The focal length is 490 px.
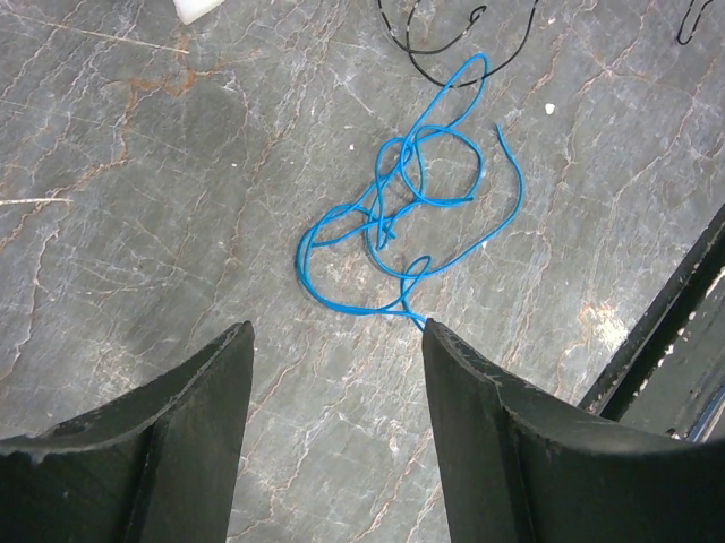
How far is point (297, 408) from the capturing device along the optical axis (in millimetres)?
252

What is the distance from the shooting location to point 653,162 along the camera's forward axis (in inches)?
13.45

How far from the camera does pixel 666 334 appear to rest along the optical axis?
1.147ft

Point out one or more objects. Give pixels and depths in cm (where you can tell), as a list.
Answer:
- black rail (717,294): 36.3 cm
- blue cable (400,216)

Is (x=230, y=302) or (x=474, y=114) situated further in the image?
(x=474, y=114)

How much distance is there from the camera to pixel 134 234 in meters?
0.22

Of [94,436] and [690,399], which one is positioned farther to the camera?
[690,399]

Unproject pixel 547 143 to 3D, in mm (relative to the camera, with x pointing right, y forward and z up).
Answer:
(115, 309, 81)

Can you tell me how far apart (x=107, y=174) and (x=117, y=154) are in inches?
0.42

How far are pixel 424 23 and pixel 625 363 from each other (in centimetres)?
25.7

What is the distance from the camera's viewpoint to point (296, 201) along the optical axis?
0.823ft

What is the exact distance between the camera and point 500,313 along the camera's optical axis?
297mm

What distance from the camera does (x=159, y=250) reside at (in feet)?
0.74

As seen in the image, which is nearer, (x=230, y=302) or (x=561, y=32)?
(x=230, y=302)

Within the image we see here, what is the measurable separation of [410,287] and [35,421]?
191mm

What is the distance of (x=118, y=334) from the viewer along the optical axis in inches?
8.70

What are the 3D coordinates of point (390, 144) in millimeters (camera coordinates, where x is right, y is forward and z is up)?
(15, 270, 70)

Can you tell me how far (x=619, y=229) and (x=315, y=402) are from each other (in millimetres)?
231
